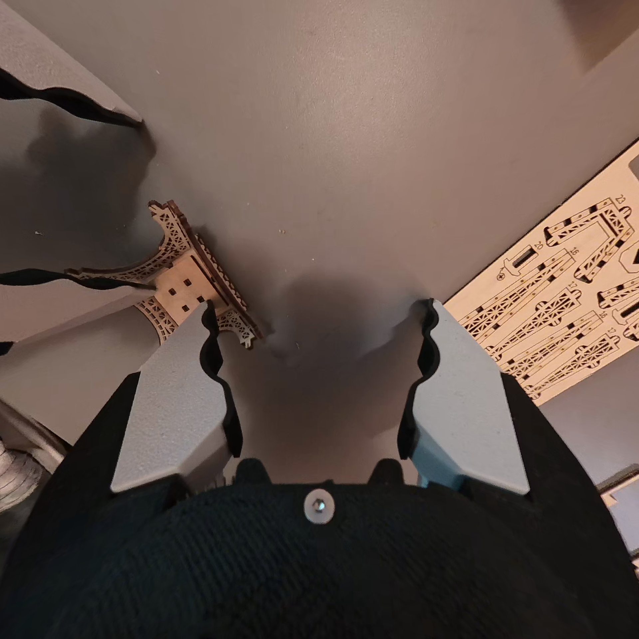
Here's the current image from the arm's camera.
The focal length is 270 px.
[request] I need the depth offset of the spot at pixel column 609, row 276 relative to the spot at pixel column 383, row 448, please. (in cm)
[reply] -5.4 cm
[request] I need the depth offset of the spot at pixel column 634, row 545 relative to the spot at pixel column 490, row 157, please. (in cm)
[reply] 8.1 cm
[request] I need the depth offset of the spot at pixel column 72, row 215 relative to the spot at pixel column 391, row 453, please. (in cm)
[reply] -4.5 cm
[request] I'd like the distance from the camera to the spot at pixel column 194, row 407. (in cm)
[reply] 7.3 cm
